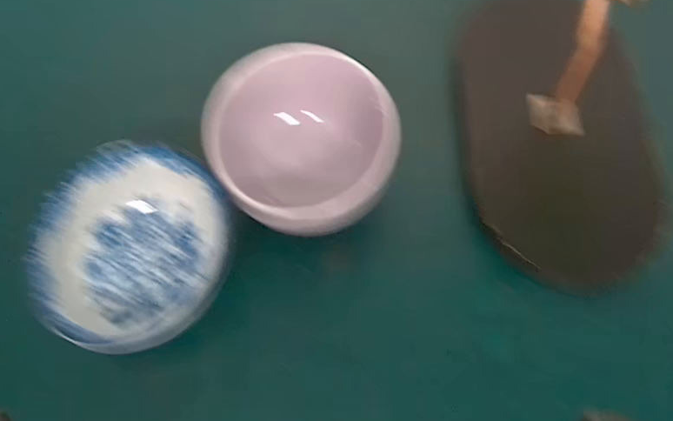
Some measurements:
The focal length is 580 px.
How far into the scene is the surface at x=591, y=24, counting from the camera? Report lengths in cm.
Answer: 32 centimetres
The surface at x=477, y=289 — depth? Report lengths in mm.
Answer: 376 millimetres
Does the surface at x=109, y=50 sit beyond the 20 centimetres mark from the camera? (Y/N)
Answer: Y
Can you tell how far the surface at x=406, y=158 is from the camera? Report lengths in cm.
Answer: 41 centimetres
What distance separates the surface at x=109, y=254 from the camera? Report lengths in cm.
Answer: 37 centimetres
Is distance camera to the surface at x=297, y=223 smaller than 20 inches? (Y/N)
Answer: Y
